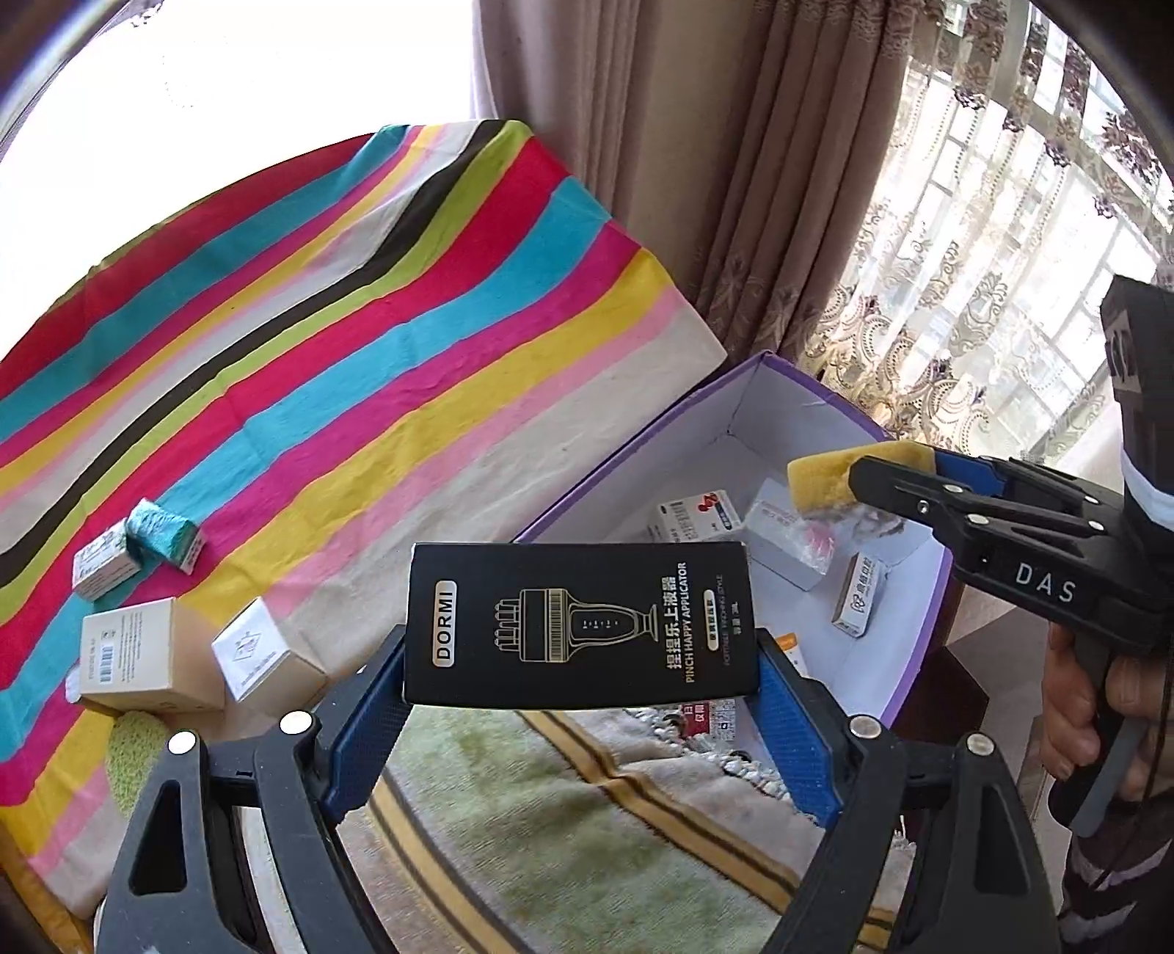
<question>How wide do my fingers need to spread to hold the black DORMI box at pixel 507,624?</question>
<answer>roughly 1.5 in</answer>
<question>how far apart the purple storage box at pixel 735,432 and the beige box at pixel 271,671</question>
<answer>roughly 17.6 in</answer>
<question>How far is the black DORMI box at pixel 507,624 from me, looking through this camera?</question>
<answer>roughly 3.8 in</answer>
